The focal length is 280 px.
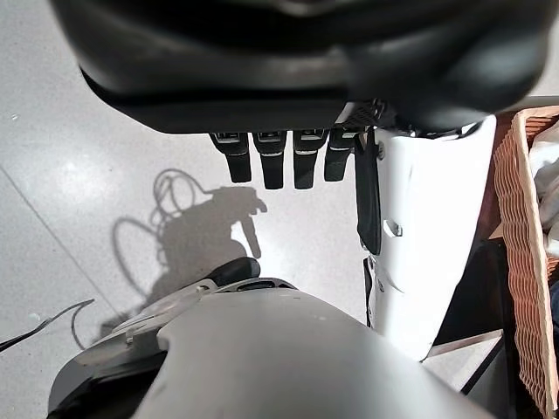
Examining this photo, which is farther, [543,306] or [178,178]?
[178,178]

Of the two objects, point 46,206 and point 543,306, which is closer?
point 543,306

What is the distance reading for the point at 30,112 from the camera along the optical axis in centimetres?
51.1

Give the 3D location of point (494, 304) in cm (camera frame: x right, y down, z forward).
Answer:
(35.1, 16.9, 47.8)

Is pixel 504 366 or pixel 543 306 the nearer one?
pixel 543 306

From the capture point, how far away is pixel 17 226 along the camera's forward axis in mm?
494

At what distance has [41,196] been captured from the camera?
50.3cm

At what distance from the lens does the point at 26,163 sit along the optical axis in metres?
0.504

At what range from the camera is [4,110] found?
0.505 m

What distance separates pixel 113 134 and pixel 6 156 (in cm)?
18.4

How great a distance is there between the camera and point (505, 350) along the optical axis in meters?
0.496

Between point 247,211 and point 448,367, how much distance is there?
46.4cm

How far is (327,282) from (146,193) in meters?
0.392

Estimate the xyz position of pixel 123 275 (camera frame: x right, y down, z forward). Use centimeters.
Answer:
(-29.7, 12.8, 51.0)

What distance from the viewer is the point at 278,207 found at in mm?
570

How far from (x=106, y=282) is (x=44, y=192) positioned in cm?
19.6

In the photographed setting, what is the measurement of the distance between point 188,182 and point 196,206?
0.050 m

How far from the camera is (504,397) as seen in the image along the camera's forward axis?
1.638 ft

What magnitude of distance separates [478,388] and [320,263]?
1.159ft

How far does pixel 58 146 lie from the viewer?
0.513 metres

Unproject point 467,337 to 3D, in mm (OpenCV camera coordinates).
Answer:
(314, 233, 493)
